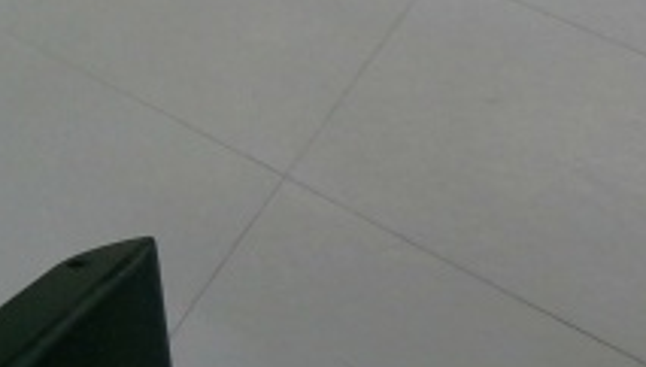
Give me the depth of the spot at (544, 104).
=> 20.1 cm
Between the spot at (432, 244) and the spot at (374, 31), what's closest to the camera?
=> the spot at (432, 244)
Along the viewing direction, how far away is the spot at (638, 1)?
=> 21.4 cm
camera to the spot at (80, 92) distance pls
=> 22.5 cm
